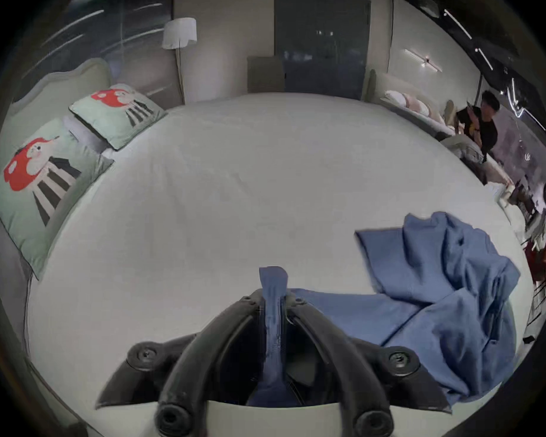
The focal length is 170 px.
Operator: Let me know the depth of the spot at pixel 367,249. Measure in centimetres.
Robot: About 15.6 centimeters
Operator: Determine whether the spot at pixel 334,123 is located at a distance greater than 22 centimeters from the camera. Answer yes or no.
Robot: Yes
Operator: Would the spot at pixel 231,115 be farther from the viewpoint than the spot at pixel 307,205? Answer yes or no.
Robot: Yes
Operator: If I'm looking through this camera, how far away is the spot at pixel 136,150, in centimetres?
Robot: About 38.6 centimeters
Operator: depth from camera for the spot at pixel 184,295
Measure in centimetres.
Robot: About 13.4 centimeters
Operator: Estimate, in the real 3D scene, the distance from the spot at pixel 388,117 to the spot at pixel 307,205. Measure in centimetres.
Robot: About 90.0 centimeters
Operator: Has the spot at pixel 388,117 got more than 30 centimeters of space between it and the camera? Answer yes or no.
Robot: Yes
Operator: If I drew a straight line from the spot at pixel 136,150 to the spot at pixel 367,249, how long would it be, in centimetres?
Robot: About 62.9 centimeters
